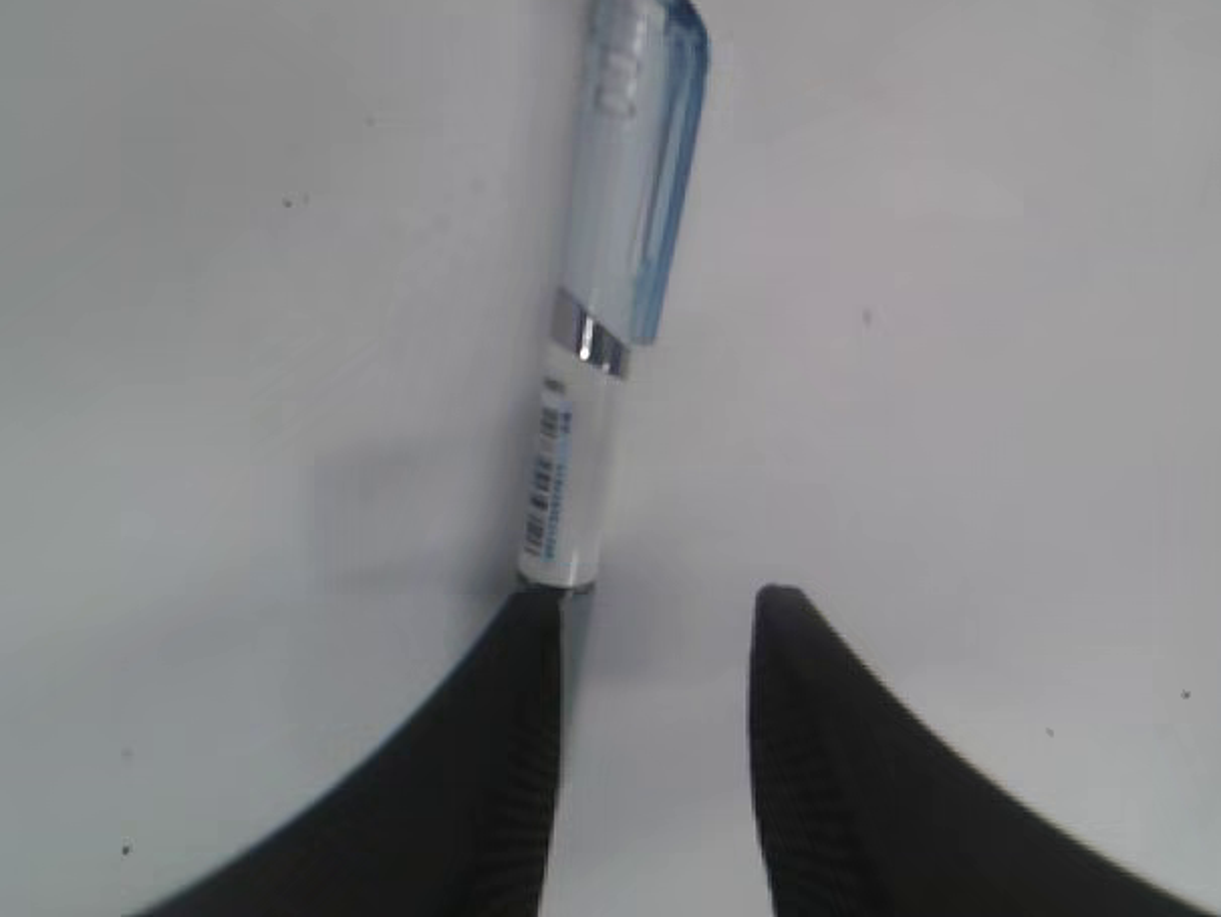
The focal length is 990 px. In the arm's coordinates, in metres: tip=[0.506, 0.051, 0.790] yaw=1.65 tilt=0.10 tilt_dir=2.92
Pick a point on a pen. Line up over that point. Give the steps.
Pen: pixel (647, 39)
Spot straight below the gripper: (647, 561)
Gap right in the image ≈ -0.001 m
Gap up in the image ≈ 0.073 m
Image right, in the arm's axes = (cos(yaw), sin(yaw)) = (cos(1.65), sin(1.65)) = (-0.079, 0.997)
Image up, in the arm's axes = (-sin(yaw), cos(yaw)) = (-0.997, -0.079)
Move = gap right × image right + gap up × image up = -0.001 × (-0.079, 0.997) + 0.073 × (-0.997, -0.079) = (-0.073, -0.007) m
Goal = tip + move = (0.506, 0.051) + (-0.073, -0.007) = (0.433, 0.044) m
Length of the move = √((-0.073)² + (-0.007)²) = 0.073 m
Lined up to begin with (within 0.02 m)? 0.073 ≥ 0.02, so no
